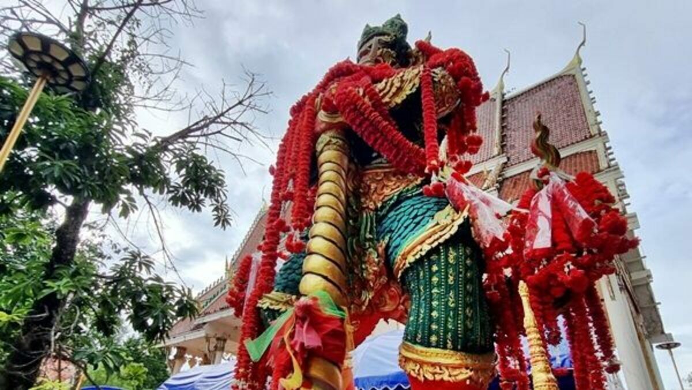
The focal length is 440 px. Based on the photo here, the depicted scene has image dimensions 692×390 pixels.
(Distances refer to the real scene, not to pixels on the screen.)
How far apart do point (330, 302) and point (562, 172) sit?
0.94 meters

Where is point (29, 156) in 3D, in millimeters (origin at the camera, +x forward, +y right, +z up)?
(3188, -2280, 281)

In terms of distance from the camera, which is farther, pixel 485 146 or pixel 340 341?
pixel 485 146

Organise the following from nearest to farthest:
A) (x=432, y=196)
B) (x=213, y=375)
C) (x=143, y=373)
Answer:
1. (x=432, y=196)
2. (x=143, y=373)
3. (x=213, y=375)

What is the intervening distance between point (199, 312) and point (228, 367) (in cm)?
380

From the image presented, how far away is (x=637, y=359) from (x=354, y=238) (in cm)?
581

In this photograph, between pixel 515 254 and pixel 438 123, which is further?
pixel 438 123

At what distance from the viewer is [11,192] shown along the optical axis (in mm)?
3488

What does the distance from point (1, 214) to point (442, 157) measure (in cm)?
335

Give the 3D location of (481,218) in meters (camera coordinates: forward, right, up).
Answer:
(1.55, 0.48, -0.08)

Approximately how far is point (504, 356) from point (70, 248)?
3553 mm

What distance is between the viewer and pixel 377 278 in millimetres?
1744

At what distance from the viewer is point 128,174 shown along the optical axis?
369 centimetres

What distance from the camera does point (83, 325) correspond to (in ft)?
13.4

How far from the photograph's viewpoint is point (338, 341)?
53.1 inches

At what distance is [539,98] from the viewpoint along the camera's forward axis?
1009 centimetres

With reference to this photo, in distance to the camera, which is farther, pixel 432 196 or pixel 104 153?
pixel 104 153

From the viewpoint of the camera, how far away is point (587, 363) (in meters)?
1.40

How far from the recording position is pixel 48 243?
167 inches

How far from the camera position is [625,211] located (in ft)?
20.8

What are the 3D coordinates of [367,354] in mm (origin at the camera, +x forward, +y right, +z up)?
(4887, 233, -1762)

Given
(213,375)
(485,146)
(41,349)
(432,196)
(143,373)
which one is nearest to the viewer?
(432,196)

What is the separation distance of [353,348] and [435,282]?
0.40 m
